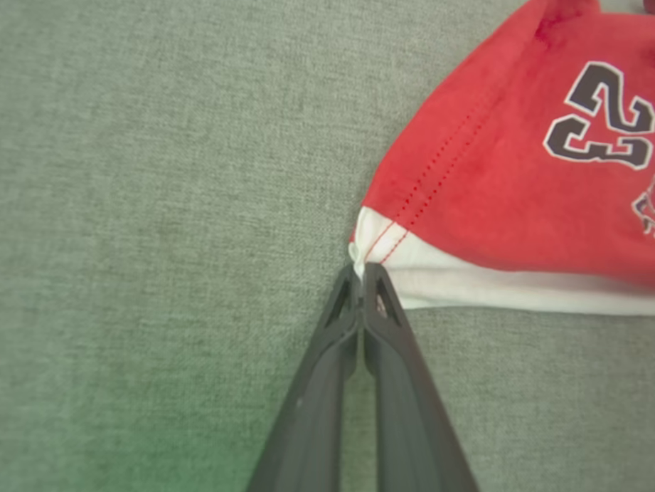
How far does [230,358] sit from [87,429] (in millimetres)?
39

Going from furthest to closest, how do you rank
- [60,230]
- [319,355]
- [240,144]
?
[240,144] → [60,230] → [319,355]

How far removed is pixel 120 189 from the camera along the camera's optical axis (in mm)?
105

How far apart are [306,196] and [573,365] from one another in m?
0.113

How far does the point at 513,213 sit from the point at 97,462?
0.455 feet

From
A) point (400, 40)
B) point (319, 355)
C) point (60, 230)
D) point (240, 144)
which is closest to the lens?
point (319, 355)

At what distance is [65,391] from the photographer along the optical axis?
0.090 meters

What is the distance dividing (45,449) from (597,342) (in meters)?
0.175

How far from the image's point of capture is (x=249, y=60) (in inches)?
5.06

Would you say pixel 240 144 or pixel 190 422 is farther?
pixel 240 144

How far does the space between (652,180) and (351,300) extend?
0.111m

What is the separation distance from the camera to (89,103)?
0.114 m

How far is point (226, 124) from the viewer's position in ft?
0.395

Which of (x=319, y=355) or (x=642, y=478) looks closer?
(x=319, y=355)

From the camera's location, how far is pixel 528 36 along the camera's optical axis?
12.1cm

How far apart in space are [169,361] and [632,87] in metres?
0.175

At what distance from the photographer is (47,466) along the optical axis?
0.281 feet

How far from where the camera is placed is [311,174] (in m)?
0.120

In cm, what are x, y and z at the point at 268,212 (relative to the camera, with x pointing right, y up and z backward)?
(-1.8, 1.0, -11.1)

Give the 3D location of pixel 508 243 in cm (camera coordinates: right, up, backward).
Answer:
(5.8, 0.1, -10.8)

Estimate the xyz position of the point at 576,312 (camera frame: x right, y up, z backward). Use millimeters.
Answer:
(92, -24, -119)

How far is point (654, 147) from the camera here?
110 millimetres
